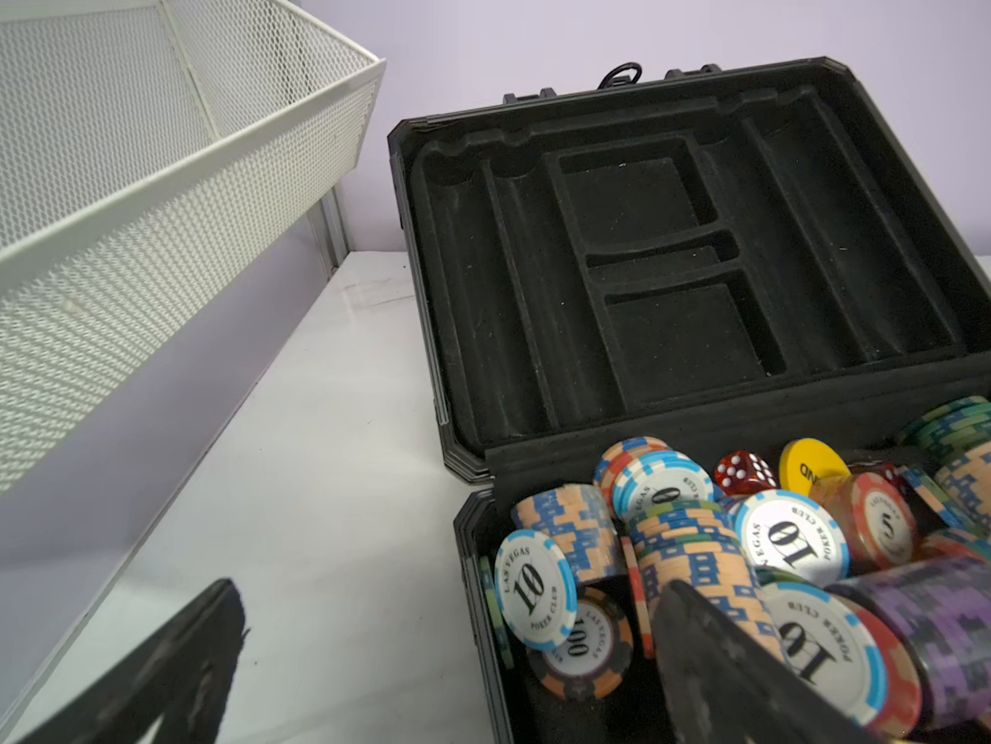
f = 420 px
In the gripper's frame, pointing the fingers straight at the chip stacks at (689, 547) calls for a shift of 9 cm right and 4 cm down.
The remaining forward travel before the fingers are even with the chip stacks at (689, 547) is 5 cm.
